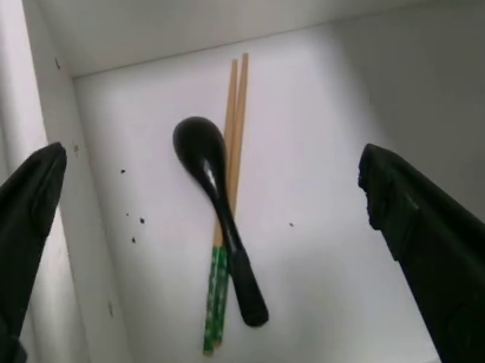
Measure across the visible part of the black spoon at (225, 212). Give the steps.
Real size ≈ 15.8 cm
Edges: (188, 118), (268, 318)
Size in the image = sqrt((268 - 188)^2 + (318 - 118)^2) = 215 px
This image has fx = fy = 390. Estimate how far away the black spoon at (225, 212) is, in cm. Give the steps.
Depth = focal length * real size / size in the image = 390 * 15.8 / 215 = 28.7 cm
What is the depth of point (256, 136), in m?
0.31
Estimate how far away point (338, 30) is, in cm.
33.9
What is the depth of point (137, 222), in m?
0.29
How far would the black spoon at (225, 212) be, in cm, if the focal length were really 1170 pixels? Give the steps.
Depth = focal length * real size / size in the image = 1170 * 15.8 / 215 = 86.0 cm
